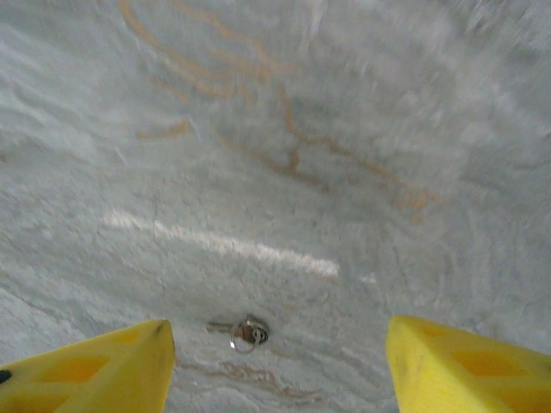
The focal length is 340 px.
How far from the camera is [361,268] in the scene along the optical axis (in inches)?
5.61

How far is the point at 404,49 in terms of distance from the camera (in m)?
0.116

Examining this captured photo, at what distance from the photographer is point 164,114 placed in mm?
133

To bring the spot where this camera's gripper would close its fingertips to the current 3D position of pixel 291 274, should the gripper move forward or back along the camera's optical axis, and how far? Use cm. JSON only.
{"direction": "forward", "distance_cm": 5.4}

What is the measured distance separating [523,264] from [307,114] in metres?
0.105

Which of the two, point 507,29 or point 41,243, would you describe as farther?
point 41,243

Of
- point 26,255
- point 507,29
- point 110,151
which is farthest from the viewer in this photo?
point 26,255

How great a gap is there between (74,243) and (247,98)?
10.6 centimetres

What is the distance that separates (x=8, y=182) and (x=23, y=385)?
0.409 ft

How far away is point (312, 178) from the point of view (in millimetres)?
133

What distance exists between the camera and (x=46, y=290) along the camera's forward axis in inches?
6.53

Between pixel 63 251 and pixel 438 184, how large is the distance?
168mm

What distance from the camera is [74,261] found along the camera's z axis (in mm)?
159

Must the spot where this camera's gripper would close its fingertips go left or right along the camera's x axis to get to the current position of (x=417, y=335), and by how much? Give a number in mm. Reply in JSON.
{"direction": "right", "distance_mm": 31}

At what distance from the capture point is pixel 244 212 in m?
0.141

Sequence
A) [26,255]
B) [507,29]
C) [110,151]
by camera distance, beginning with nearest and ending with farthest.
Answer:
[507,29] < [110,151] < [26,255]

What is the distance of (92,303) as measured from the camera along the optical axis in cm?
16.5

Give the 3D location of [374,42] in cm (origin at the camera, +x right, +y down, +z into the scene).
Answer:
(3.4, -5.7, 11.6)

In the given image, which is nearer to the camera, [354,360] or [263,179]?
[263,179]

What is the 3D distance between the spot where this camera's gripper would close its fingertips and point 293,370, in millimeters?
82

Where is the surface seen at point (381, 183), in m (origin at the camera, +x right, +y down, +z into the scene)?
(0.041, -0.009, 0.130)

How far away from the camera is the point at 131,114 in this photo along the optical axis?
0.440 feet

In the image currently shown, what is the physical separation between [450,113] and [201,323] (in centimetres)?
13.9

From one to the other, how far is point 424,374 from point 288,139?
3.51 inches

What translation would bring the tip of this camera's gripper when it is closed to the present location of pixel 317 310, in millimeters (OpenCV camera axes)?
(17, 11, 58)

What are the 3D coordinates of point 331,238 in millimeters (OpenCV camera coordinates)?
(23, 13, 140)

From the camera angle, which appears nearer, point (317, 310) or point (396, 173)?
point (396, 173)
